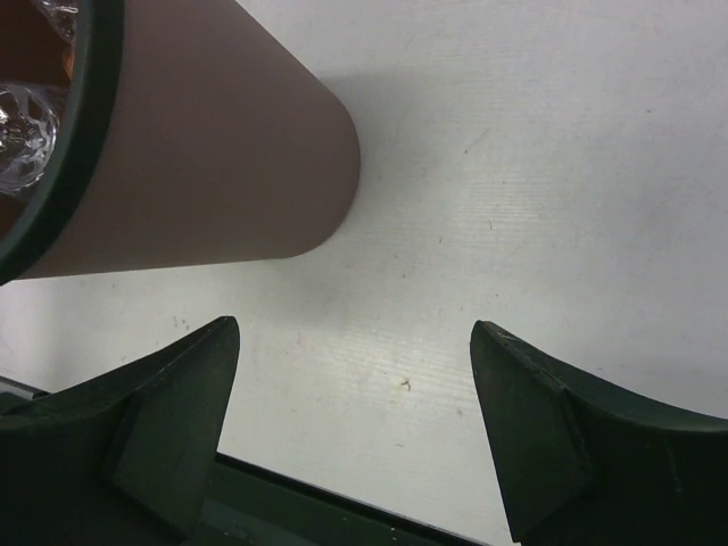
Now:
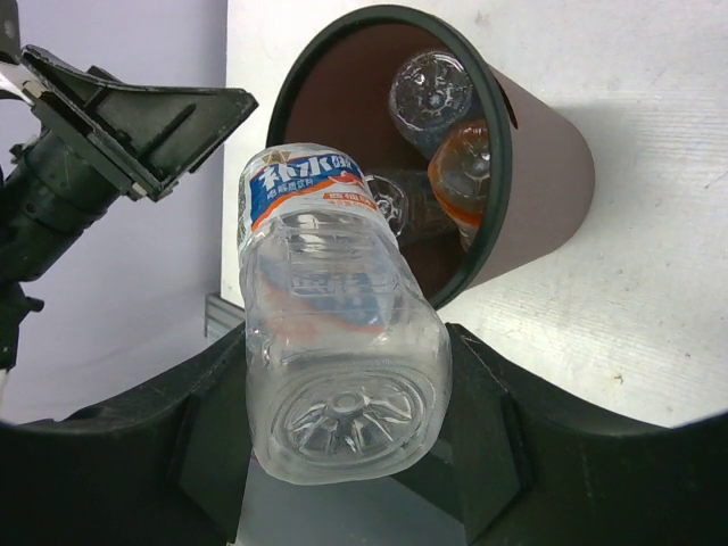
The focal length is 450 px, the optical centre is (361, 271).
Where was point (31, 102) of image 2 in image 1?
out of view
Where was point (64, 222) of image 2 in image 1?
moved
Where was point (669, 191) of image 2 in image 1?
[433, 160]
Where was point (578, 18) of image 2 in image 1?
out of view
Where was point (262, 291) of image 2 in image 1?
moved
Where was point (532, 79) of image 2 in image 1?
[294, 51]
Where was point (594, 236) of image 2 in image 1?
[366, 218]
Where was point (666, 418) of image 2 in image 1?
[457, 423]
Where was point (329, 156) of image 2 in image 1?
out of view
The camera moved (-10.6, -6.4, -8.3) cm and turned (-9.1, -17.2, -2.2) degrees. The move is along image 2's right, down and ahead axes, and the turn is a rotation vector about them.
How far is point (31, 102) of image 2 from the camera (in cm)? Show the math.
Match in image 1: out of view, so can't triangulate
Estimated depth ≈ 25.5 cm
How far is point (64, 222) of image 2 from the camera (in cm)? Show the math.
Match in image 1: it moved, so can't triangulate
Estimated depth ≈ 29.8 cm
